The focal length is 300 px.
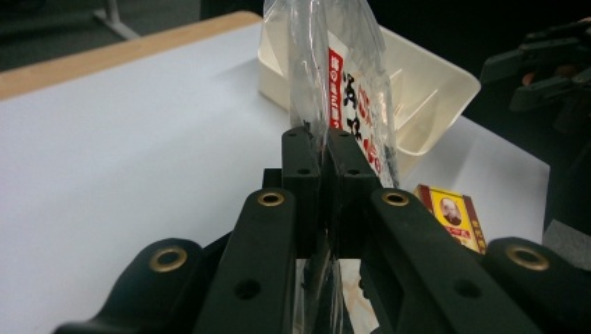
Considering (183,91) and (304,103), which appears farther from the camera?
(183,91)

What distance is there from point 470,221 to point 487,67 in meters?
0.151

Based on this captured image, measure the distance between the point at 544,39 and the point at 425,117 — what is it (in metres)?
0.130

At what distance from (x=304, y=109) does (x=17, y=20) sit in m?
2.047

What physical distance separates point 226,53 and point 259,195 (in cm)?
41.3

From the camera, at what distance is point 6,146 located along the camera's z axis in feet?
0.852

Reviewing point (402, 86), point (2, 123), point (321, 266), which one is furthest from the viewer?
point (402, 86)

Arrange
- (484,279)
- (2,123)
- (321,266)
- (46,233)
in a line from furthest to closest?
(2,123) > (46,233) > (321,266) > (484,279)

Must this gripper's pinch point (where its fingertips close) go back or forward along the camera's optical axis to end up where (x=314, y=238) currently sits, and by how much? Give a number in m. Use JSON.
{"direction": "back", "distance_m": 0.019}

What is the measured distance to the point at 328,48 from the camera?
116mm

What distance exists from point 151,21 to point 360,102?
6.597 ft

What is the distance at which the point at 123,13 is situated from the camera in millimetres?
1751

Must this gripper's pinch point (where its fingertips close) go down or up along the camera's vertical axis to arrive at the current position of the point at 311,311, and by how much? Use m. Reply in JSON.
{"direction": "down", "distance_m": 0.050}

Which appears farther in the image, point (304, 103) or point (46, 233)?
point (46, 233)

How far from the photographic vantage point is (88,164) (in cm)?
26.6

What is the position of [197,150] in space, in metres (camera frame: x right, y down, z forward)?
(-0.099, -0.017, 0.306)

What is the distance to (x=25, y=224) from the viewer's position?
22.1cm

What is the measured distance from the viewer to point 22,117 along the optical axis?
284 mm

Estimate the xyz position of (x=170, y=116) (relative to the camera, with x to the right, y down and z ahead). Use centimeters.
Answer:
(-13.6, -5.6, 33.0)

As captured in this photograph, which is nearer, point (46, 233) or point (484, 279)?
point (484, 279)

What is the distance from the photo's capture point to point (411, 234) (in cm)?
6.3

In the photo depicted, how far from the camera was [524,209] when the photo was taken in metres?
0.360

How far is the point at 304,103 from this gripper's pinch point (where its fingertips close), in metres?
0.020

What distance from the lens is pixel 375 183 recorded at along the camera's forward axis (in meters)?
0.083

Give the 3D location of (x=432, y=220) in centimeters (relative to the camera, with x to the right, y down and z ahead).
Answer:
(3.1, 1.2, 6.8)

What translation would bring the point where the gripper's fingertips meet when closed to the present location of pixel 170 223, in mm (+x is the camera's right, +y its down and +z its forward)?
(-107, 51, 140)

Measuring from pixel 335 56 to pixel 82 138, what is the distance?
267 millimetres
